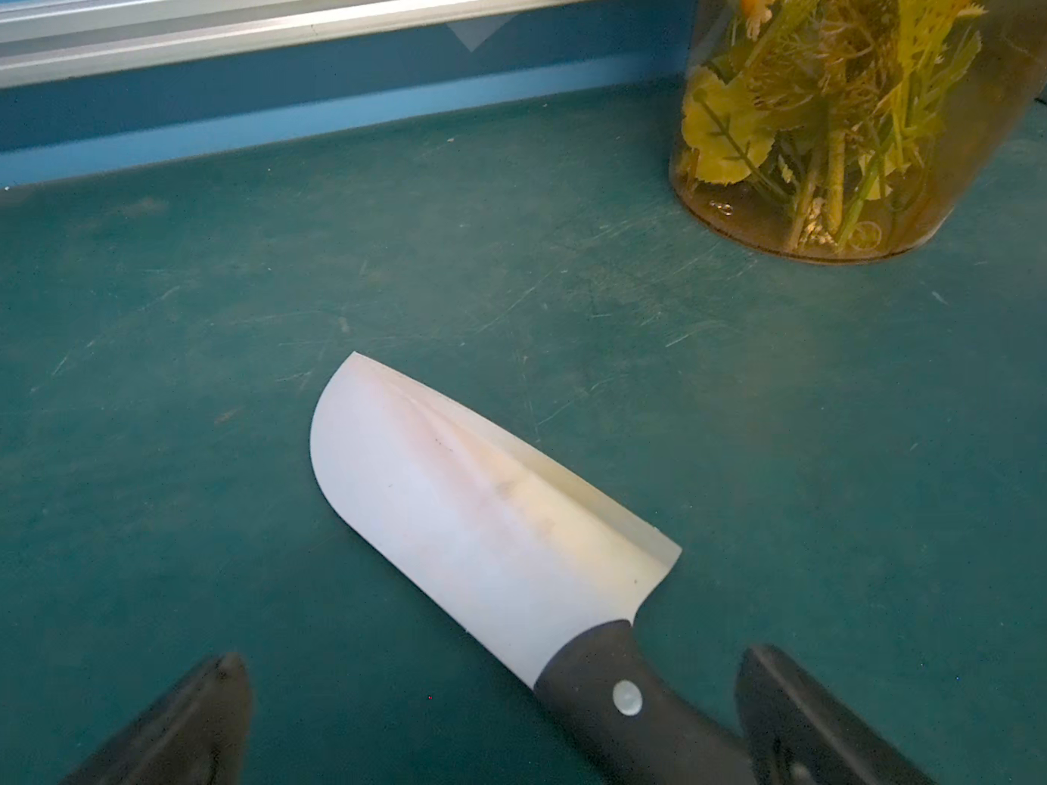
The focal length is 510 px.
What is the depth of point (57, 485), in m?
0.191
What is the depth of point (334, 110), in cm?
36.2
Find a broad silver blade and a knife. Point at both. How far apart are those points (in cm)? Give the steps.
Broad silver blade: at (507, 537), depth: about 15.9 cm
Knife: at (542, 566), depth: about 15.2 cm
Gap across the image: about 1.2 cm
Depth gap = 15.9 - 15.2 = 0.7 cm
Total distance = sqrt(gap across the image^2 + depth gap^2) = sqrt(1.2^2 + 0.7^2) = 1.4 cm
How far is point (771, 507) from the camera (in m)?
0.172
